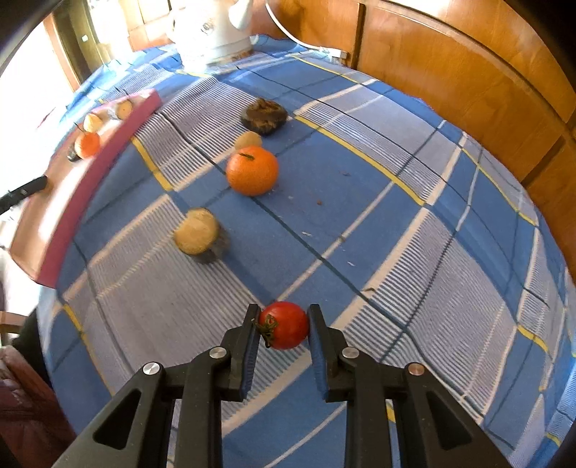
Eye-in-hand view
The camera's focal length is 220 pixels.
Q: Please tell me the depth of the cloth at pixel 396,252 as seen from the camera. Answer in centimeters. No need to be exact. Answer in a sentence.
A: The distance from the camera to the cloth at pixel 396,252 comes out to 16 cm.
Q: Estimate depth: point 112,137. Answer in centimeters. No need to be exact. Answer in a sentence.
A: From the viewpoint of this photo, point 112,137 is 18 cm away.
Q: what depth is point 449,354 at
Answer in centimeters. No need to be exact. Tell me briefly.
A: Along the camera's viewing axis, point 449,354 is 12 cm out.
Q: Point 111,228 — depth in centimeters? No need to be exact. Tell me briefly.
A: From the lens, point 111,228 is about 16 cm away.
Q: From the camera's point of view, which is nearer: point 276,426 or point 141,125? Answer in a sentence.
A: Looking at point 276,426 and point 141,125, what sits nearer the lens is point 276,426.
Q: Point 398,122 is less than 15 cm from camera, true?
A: No.
